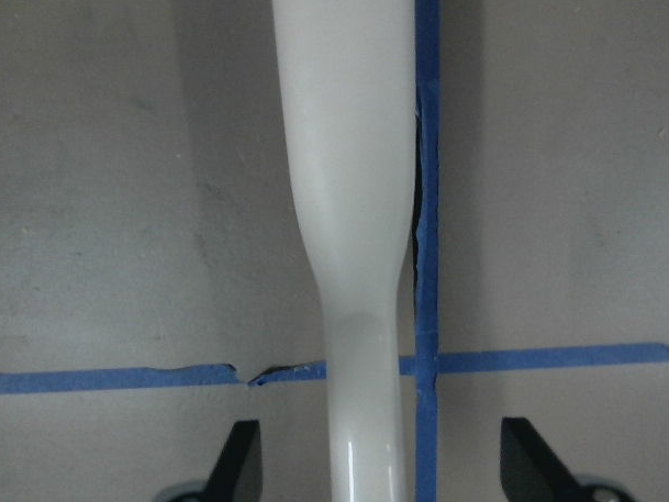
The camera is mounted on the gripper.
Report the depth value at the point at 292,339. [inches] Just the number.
10.0
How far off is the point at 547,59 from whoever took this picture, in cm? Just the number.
22.7
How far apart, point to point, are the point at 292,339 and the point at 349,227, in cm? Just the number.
8.4
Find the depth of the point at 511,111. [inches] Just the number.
9.1
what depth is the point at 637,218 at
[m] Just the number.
0.246
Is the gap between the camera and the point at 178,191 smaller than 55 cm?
yes
